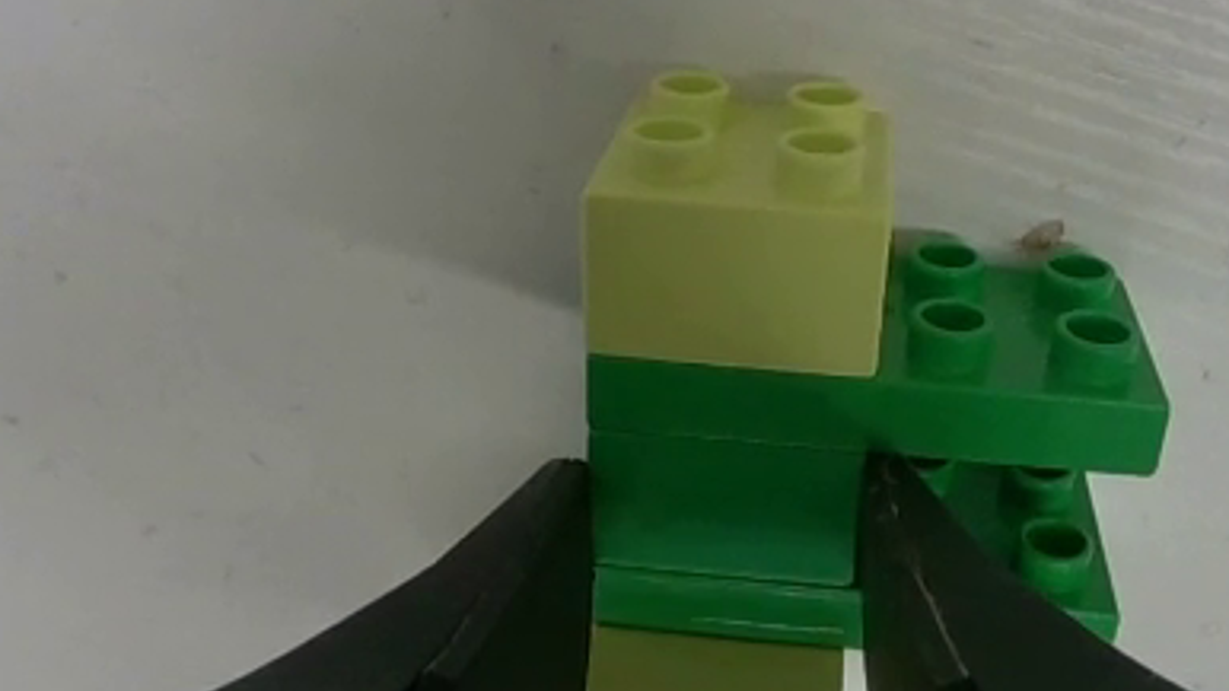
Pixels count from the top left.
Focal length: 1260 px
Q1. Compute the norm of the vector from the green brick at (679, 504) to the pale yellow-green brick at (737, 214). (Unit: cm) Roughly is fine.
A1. 4

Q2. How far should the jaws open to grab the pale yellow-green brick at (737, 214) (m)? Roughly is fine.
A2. 0.03

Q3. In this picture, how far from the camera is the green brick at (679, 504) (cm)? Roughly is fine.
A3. 14

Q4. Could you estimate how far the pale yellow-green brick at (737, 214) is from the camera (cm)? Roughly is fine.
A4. 13

